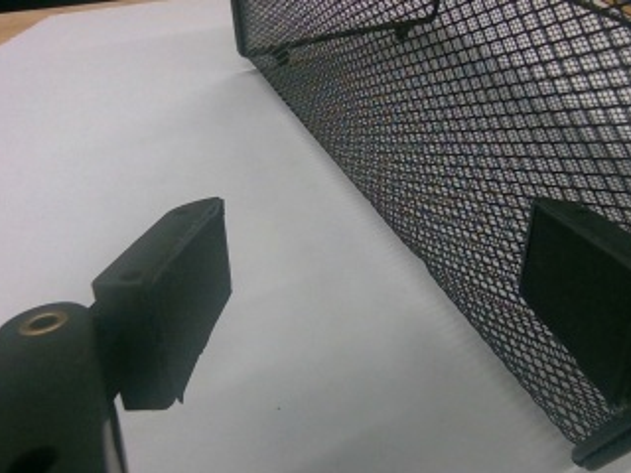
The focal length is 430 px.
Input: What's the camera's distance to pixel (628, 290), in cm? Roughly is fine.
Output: Around 7 cm
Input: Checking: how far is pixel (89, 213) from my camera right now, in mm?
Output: Around 214 mm
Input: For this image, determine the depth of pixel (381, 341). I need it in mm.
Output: Around 163 mm
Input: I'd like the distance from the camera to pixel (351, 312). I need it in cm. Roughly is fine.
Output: Around 17 cm
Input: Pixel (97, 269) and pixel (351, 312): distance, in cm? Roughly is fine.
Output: Around 11 cm
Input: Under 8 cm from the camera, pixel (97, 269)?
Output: No
